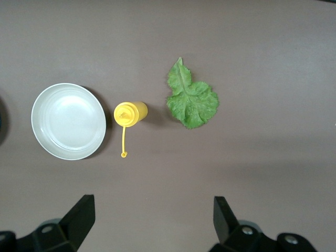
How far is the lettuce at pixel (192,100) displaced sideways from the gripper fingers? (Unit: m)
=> That's 0.071 m to the right.
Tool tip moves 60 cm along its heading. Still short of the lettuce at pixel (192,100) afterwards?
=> No
